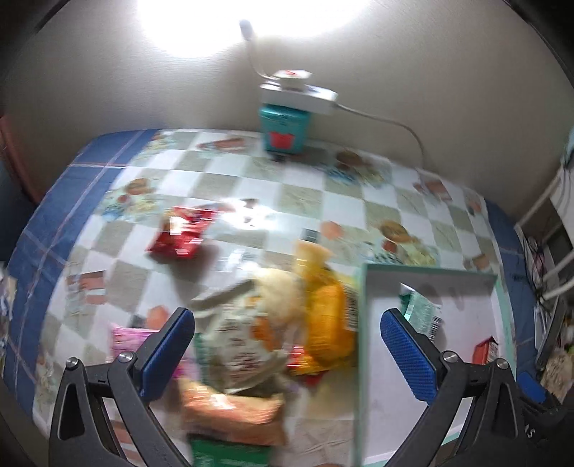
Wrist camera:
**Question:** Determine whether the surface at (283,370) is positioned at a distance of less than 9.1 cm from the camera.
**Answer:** No.

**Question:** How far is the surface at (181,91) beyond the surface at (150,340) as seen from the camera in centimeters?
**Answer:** 26.8 cm.

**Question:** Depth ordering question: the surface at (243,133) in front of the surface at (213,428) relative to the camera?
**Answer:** No.

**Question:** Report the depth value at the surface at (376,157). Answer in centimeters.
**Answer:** 39.9 cm.

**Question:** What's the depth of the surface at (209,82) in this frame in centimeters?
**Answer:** 32.6 cm.

